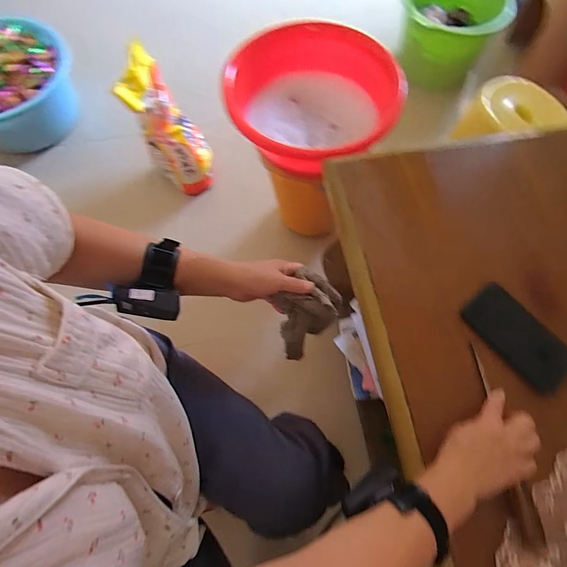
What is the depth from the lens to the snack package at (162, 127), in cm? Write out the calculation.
Edges: (127, 52), (212, 185)
Real span across the view ≈ 46.4 cm
Span in the image = √((212 − 127)² + (185 − 52)²) = 158 px
Focal length ≈ 340 px
Depth = focal length × real span / span in the image = 340 × 46.4 / 158 = 99.8 cm
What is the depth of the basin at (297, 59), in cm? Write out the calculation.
Edges: (221, 98), (406, 98)
Real span across the view ≈ 40.0 cm
Span in the image = 406 − 221 = 185 px
Depth = focal length × real span / span in the image = 340 × 40.0 / 185 = 73.5 cm
